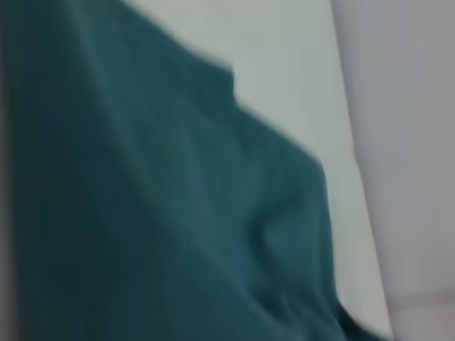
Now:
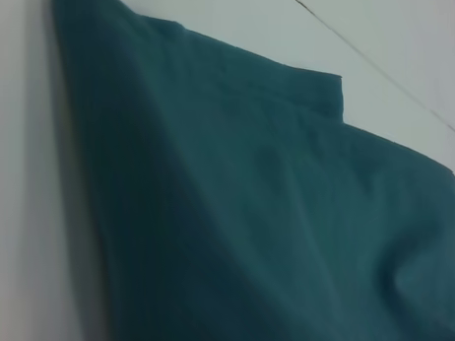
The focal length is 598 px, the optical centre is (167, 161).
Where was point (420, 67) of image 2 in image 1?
[301, 77]
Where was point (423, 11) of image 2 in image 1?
[307, 30]
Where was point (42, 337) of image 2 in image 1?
[0, 247]
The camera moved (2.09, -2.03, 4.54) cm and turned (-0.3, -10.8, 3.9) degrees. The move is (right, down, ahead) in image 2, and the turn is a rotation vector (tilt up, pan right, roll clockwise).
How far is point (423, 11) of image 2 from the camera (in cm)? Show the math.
Same point in image 1: (307, 30)
Lens distortion: small
Without the rotation = (307, 30) rotated by (0.3, 10.8, -3.9) degrees = (423, 4)
Parallax in y = 4 - 11 = -7 px, too small to triangulate
Depth by eye: about 65.9 cm
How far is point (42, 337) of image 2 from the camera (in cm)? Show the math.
Same point in image 1: (0, 247)
Lens distortion: small
Without the rotation = (0, 247) rotated by (0.3, 10.8, -3.9) degrees = (123, 248)
Parallax in y = 248 - 337 = -89 px
Pixels from centre = 248 - 161 = 87 px
Depth = (focal length * move down - pixels from centre * move ahead) / parallax = (598 * (-2.03) - 87 * 4.54) / (-89) = (-1213.94 - 394.98) / (-89) = -1608.92 / (-89) = 18.1 cm
